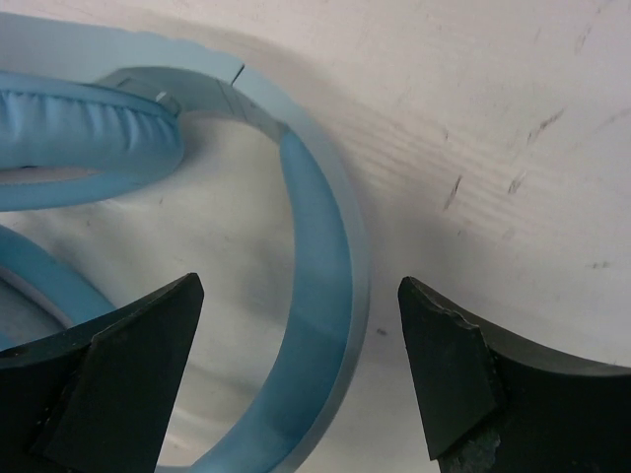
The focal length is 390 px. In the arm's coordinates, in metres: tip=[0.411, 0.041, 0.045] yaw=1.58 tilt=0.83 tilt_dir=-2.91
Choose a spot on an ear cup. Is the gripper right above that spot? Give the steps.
Ear cup: pixel (80, 143)
Spot straight below the gripper: (310, 277)
Gap right in the image ≈ -0.064 m
Gap up in the image ≈ 0.051 m
Image right, in the arm's axes = (cos(yaw), sin(yaw)) = (cos(1.58), sin(1.58)) = (-0.009, 1.000)
Image up, in the arm's axes = (-sin(yaw), cos(yaw)) = (-1.000, -0.009)
Move = gap right * image right + gap up * image up = -0.064 * (-0.009, 1.000) + 0.051 * (-1.000, -0.009) = (-0.050, -0.064) m
New position = tip + move = (0.411, 0.041) + (-0.050, -0.064) = (0.361, -0.023) m
Distance to move = sqrt((-0.050)^2 + (-0.064)^2) = 0.081 m
Lined up (within 0.02 m)? 0.081 >= 0.02, so no
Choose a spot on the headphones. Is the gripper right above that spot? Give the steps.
Headphones: pixel (95, 98)
Spot straight below the gripper: (310, 277)
Gap right in the image ≈ -0.059 m
Gap up in the image ≈ 0.066 m
Image right, in the arm's axes = (cos(yaw), sin(yaw)) = (cos(1.58), sin(1.58)) = (-0.009, 1.000)
Image up, in the arm's axes = (-sin(yaw), cos(yaw)) = (-1.000, -0.009)
Move = gap right * image right + gap up * image up = -0.059 * (-0.009, 1.000) + 0.066 * (-1.000, -0.009) = (-0.065, -0.060) m
New position = tip + move = (0.411, 0.041) + (-0.065, -0.060) = (0.346, -0.019) m
Distance to move = sqrt((-0.065)^2 + (-0.060)^2) = 0.088 m
Lined up (within 0.02 m)? 0.088 >= 0.02, so no
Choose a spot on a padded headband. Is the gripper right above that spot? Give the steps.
Padded headband: pixel (182, 76)
Spot straight below the gripper: (310, 277)
Gap right in the image ≈ -0.040 m
Gap up in the image ≈ 0.077 m
Image right, in the arm's axes = (cos(yaw), sin(yaw)) = (cos(1.58), sin(1.58)) = (-0.009, 1.000)
Image up, in the arm's axes = (-sin(yaw), cos(yaw)) = (-1.000, -0.009)
Move = gap right * image right + gap up * image up = -0.040 * (-0.009, 1.000) + 0.077 * (-1.000, -0.009) = (-0.077, -0.041) m
New position = tip + move = (0.411, 0.041) + (-0.077, -0.041) = (0.334, 0.000) m
Distance to move = sqrt((-0.077)^2 + (-0.041)^2) = 0.087 m
Lined up (within 0.02 m)? 0.087 >= 0.02, so no
